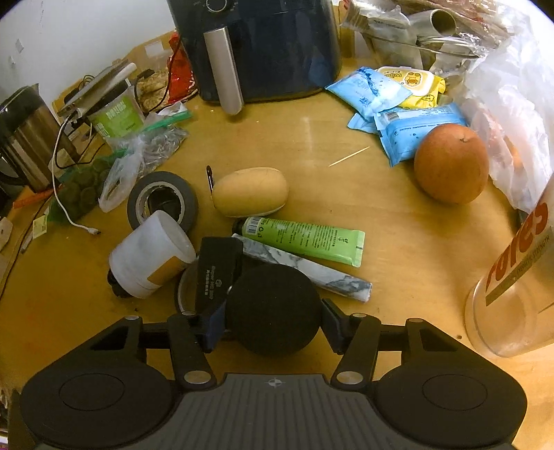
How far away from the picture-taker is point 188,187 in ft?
0.772

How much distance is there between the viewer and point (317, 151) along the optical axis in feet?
0.957

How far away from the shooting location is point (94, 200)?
329mm

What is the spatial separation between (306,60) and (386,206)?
10.27 inches

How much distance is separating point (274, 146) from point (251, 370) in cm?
25.5

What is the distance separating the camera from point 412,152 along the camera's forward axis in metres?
0.238

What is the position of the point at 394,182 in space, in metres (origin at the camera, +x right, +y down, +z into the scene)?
(0.123, -0.060, 0.243)

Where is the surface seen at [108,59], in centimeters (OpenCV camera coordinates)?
(-63.1, -69.3, 65.5)

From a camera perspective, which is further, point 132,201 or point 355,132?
point 355,132

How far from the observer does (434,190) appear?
0.206 meters

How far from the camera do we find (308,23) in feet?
0.886

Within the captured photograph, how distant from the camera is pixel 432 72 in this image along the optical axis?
27.8 centimetres

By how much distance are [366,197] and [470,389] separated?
21.6cm

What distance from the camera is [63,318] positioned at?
0.232m

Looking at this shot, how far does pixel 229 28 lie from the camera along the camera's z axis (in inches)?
10.59

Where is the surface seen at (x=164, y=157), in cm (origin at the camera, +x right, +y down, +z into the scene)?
(-16.4, -12.6, 35.3)

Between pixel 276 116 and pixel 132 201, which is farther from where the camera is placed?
pixel 276 116

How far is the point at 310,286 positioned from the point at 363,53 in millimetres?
612

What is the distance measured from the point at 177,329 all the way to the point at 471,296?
0.665 feet

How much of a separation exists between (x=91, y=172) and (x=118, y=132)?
0.360ft

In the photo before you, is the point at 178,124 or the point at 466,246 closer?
the point at 466,246

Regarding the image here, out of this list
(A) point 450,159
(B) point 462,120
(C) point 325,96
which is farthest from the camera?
(C) point 325,96

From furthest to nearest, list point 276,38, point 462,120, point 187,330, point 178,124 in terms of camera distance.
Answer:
point 178,124 → point 276,38 → point 462,120 → point 187,330
